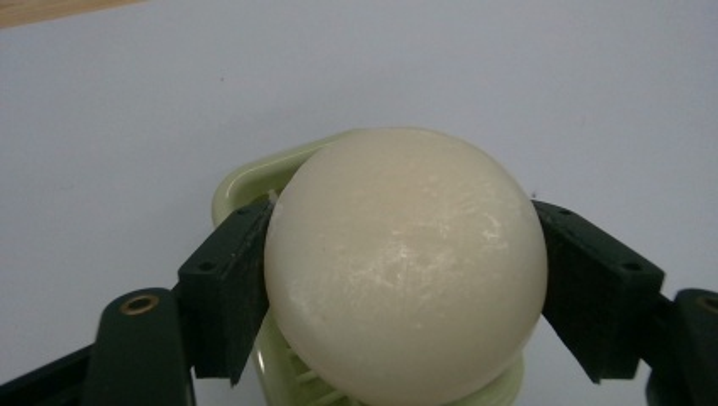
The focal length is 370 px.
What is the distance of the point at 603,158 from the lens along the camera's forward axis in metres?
0.20

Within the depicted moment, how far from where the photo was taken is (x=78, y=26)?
23.3 cm

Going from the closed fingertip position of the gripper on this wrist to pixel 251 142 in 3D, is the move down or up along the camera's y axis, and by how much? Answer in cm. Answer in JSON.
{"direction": "up", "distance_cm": 4.0}

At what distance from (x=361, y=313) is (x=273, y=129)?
0.510 feet

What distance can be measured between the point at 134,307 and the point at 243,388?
0.10 m

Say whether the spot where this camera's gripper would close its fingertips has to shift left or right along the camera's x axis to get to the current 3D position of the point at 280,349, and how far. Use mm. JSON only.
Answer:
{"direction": "left", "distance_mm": 35}

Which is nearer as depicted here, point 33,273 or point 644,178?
point 33,273

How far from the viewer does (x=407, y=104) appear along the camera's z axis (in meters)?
0.21

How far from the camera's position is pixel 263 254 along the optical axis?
0.275 feet

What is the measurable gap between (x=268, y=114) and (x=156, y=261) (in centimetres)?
9.6

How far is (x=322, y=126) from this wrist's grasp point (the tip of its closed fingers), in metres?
0.11

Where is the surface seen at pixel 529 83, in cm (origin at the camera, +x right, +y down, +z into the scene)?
(10.5, -7.4, 22.6)

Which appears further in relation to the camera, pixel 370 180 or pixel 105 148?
pixel 105 148

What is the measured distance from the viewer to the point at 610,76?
23.2 cm

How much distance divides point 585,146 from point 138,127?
24.9 centimetres

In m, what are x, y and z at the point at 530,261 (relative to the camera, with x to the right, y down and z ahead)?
(0.035, 0.012, 0.076)

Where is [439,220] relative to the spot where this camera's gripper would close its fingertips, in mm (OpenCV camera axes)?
(7, -4, -39)

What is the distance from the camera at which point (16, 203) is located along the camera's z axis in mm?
177

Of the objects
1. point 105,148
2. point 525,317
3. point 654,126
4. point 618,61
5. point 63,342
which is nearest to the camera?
point 525,317

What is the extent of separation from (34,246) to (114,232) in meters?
0.04

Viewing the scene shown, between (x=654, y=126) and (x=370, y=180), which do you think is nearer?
(x=370, y=180)

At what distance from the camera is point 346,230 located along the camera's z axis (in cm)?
7.5

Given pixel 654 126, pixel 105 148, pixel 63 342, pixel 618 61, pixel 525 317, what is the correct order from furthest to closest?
pixel 618 61
pixel 654 126
pixel 105 148
pixel 63 342
pixel 525 317

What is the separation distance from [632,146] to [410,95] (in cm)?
12.9

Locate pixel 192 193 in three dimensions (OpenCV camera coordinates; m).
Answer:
(-0.084, -0.005, 0.183)

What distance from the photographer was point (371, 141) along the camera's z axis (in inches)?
3.42

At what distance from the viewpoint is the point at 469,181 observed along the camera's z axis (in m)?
0.08
